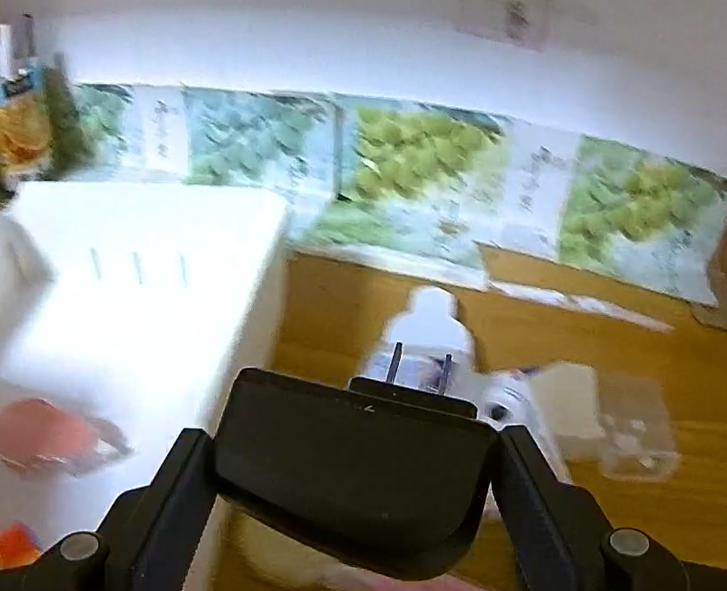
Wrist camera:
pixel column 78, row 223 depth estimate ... 36.5 centimetres
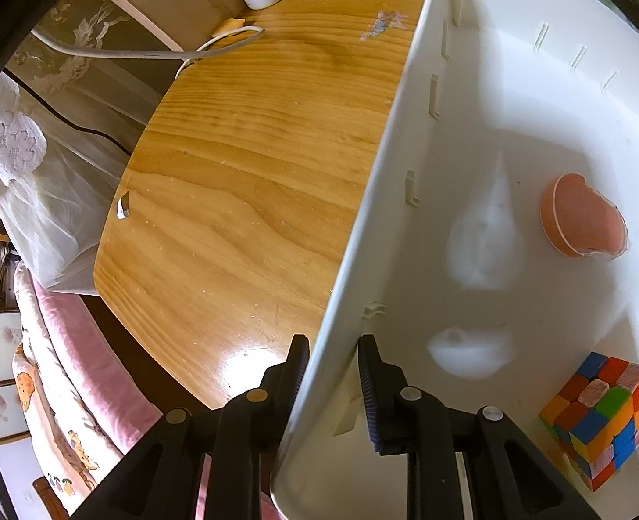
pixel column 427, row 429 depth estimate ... 5.7 centimetres
